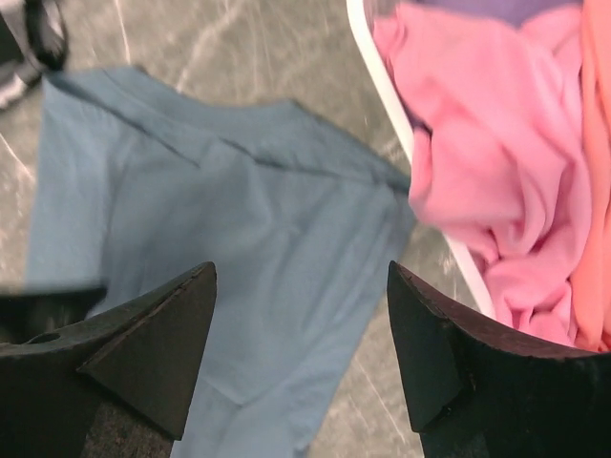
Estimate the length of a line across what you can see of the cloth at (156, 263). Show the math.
True span ~ 32.4 cm
Opposite edges: (31, 237), (373, 309)
Apparent span = sqrt((373 - 31)**2 + (309 - 237)**2) = 349 px
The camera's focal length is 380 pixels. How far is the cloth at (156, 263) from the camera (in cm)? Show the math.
Depth = focal length * true span / apparent span = 380 * 32.4 / 349 = 35.3 cm
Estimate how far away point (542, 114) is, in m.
0.21
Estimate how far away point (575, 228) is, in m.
0.21
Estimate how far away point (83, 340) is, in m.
0.07
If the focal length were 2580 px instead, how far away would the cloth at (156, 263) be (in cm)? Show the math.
Depth = focal length * true span / apparent span = 2580 * 32.4 / 349 = 239.5 cm
